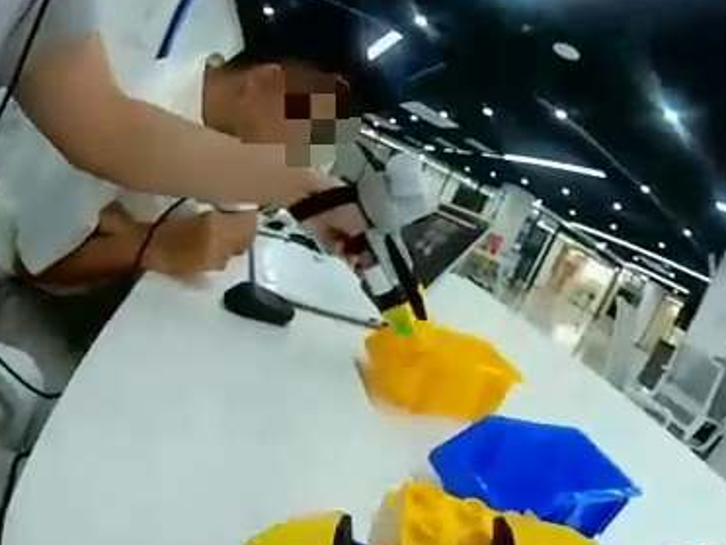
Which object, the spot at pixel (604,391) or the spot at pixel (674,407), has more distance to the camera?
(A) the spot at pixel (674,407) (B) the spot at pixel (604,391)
(A) the spot at pixel (674,407)
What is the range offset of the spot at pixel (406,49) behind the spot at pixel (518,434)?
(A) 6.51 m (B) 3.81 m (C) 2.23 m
(B) 3.81 m
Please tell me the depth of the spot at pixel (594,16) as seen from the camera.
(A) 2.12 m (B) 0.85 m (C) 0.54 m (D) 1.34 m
(A) 2.12 m
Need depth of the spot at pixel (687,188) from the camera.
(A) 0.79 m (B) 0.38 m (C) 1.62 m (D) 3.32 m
(D) 3.32 m
